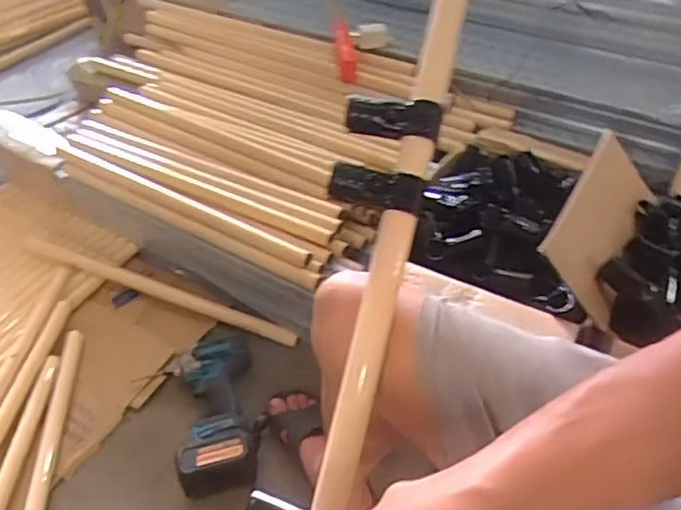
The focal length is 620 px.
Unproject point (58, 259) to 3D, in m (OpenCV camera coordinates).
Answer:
(-0.553, 0.009, 1.200)

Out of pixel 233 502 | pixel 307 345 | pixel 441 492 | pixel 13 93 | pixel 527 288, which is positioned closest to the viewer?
pixel 441 492

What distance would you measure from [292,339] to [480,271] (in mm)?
388

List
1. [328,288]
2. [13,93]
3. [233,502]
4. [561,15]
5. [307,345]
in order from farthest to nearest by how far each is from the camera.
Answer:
1. [13,93]
2. [561,15]
3. [307,345]
4. [233,502]
5. [328,288]

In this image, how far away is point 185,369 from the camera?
1.037 metres

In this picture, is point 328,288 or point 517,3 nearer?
point 328,288

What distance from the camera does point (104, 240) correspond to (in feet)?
4.139

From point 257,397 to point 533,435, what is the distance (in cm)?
73.2

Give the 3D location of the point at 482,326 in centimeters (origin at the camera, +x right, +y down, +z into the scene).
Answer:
(11.6, 5.8, 51.6)

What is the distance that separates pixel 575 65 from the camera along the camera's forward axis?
130.5 centimetres

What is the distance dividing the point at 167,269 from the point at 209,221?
0.230 m

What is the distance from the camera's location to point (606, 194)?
0.859 metres

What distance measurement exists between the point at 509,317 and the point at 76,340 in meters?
0.743

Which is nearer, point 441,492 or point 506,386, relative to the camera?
point 441,492

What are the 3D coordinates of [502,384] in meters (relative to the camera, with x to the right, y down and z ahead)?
(0.124, 0.099, 0.485)

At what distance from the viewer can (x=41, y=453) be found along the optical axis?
3.150ft

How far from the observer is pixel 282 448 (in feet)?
3.202

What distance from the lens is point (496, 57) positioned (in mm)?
1359

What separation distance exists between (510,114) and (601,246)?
0.536 metres

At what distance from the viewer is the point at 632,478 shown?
357 millimetres

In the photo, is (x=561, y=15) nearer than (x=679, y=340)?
No

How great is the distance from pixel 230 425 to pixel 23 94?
1.169 m

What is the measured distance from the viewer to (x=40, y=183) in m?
1.352
